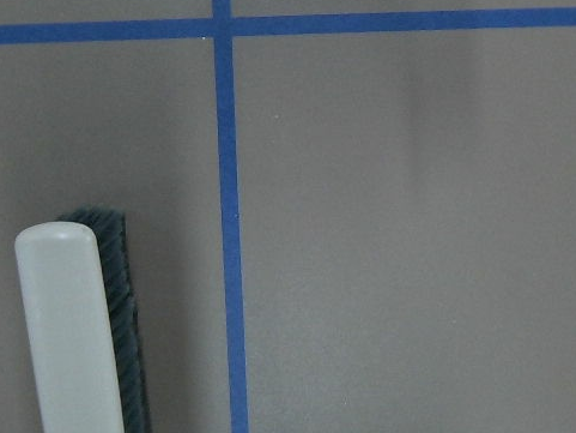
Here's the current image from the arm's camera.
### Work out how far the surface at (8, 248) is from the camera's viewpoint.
approximately 31.8 cm

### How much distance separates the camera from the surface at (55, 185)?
approximately 31.4 cm

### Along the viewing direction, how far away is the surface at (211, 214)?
approximately 31.5 cm

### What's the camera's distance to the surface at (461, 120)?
approximately 30.7 cm

